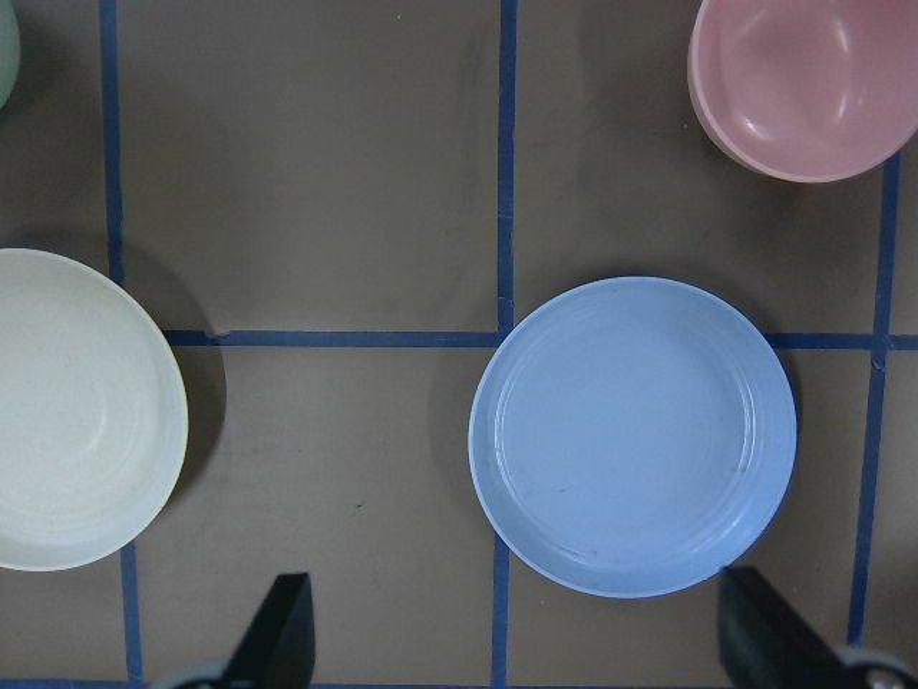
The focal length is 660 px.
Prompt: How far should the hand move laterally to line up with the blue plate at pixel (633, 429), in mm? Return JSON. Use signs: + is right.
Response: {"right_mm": 97}

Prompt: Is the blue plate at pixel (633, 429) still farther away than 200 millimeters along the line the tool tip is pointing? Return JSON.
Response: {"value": true}

